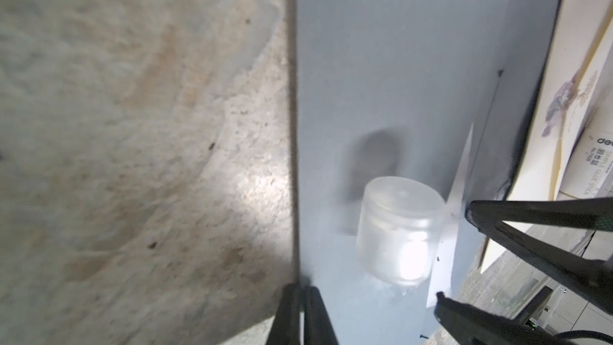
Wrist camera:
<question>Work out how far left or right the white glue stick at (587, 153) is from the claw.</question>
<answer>Right 25.9 cm.</answer>
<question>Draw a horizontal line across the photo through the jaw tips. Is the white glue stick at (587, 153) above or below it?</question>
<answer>Above.</answer>
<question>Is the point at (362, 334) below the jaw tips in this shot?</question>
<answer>Yes.</answer>
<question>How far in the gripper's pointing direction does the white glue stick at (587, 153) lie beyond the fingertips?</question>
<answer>13.4 cm.</answer>
